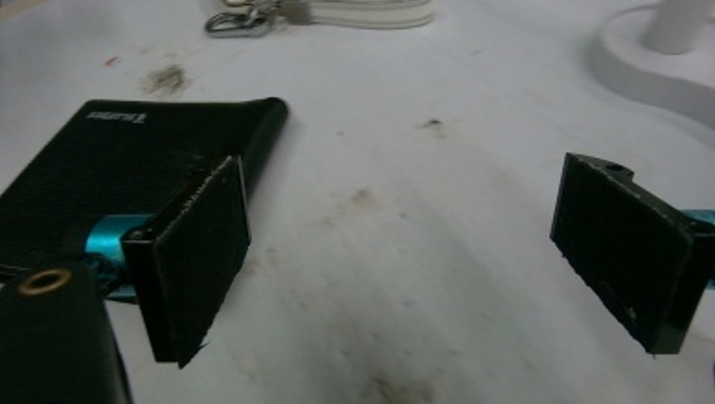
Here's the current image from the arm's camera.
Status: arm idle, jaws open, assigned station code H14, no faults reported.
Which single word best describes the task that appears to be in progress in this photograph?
Grasping
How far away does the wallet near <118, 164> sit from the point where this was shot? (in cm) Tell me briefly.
The wallet near <118, 164> appears at a camera distance of 17.5 centimetres.
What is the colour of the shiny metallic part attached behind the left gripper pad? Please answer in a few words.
Teal blue
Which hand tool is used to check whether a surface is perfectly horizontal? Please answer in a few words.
A spirit level
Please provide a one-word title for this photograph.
Gripper
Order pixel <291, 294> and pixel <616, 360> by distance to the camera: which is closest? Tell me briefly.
Looking at pixel <291, 294> and pixel <616, 360>, what sits nearer the lens is pixel <616, 360>.
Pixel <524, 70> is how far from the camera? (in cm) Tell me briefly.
Looking through the camera, pixel <524, 70> is about 19.6 centimetres away.
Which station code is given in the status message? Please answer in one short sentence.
The assigned station code is H14.
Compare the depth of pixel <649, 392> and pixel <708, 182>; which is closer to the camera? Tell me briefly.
Between pixel <649, 392> and pixel <708, 182>, the one closer to the camera is pixel <649, 392>.
